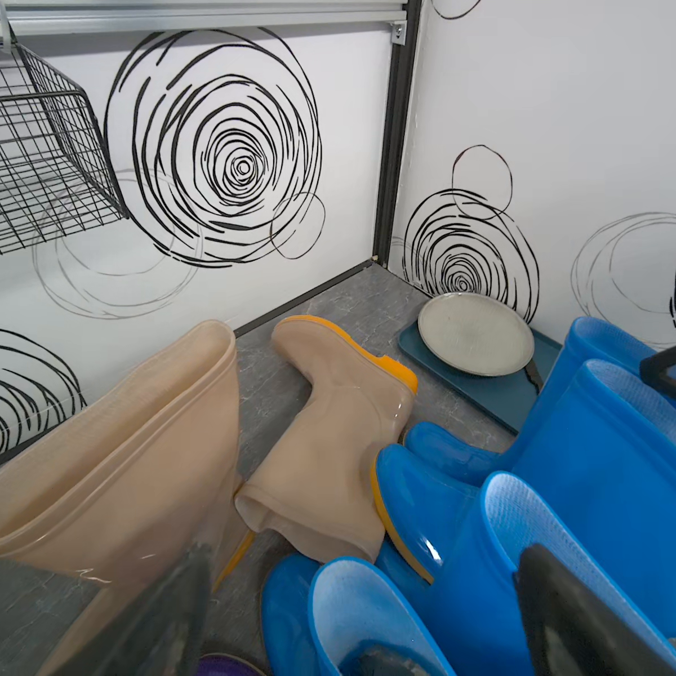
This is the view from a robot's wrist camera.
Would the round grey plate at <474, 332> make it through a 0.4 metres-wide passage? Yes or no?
yes
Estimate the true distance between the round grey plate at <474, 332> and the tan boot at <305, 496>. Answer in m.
0.43
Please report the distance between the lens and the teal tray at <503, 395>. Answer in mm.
603
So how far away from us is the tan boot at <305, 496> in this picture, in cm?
38
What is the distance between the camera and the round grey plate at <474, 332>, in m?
0.69
